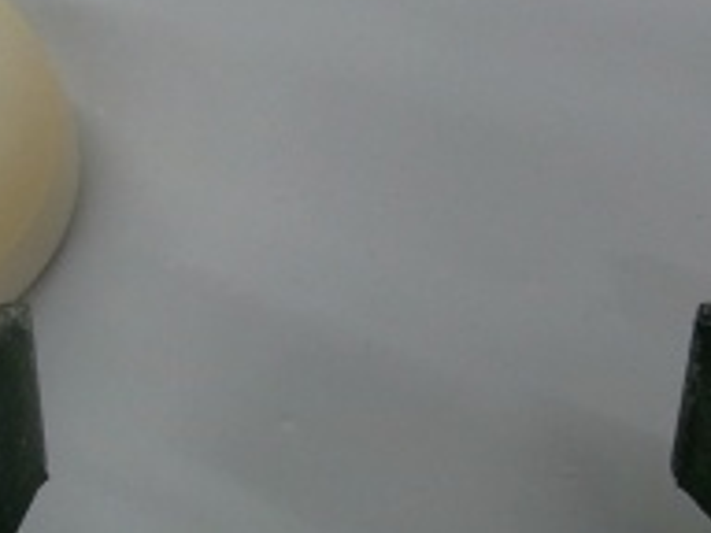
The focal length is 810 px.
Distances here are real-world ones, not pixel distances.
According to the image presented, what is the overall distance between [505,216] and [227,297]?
4.6 cm

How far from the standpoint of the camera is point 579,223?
131 millimetres

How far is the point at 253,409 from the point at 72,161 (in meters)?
0.05

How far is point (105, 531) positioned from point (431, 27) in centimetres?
10.1

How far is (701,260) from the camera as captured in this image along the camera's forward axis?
0.13m

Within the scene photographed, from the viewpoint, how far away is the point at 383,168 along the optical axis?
136mm

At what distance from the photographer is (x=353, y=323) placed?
126mm

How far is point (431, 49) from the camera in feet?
0.48

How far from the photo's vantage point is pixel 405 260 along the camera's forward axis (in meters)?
0.13

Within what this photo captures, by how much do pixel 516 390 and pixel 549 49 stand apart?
0.200ft

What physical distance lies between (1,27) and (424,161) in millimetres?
69

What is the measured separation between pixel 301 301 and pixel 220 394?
0.76 inches

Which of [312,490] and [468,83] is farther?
[468,83]

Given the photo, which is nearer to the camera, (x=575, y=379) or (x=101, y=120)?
(x=575, y=379)

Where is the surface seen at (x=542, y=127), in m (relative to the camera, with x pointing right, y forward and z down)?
(0.031, 0.138, -0.023)

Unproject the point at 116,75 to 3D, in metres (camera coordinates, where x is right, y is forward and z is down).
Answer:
(-0.044, 0.148, -0.035)

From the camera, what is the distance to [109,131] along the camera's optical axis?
14.3cm

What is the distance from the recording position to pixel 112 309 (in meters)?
0.13

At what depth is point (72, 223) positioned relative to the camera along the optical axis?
0.446ft

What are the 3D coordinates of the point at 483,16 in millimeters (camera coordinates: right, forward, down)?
(22, 147, -44)

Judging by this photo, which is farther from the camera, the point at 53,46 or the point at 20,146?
the point at 53,46
